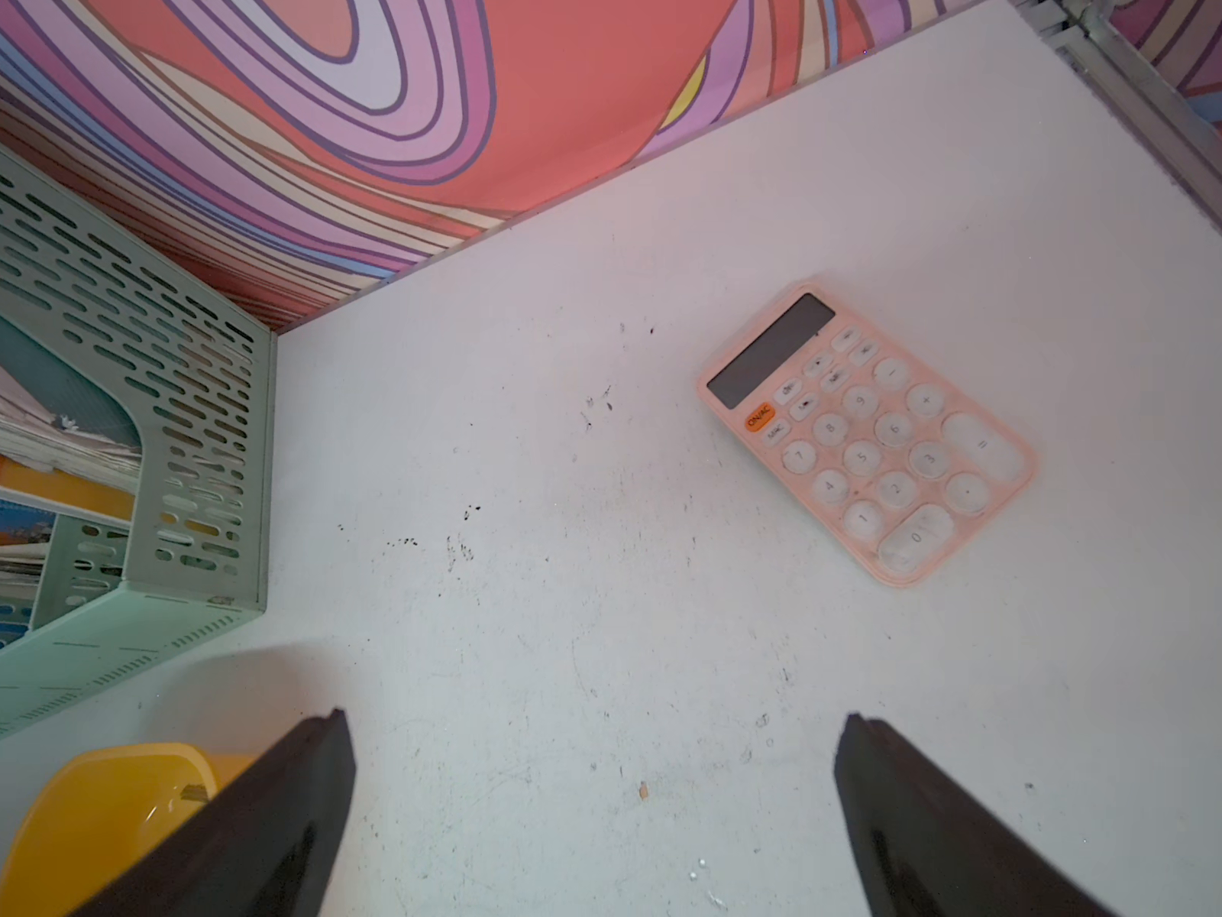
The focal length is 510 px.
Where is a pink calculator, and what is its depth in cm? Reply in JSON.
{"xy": [894, 456], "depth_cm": 24.8}
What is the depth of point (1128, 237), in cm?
25.5
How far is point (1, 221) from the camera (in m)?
0.311
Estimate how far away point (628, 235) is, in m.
0.379
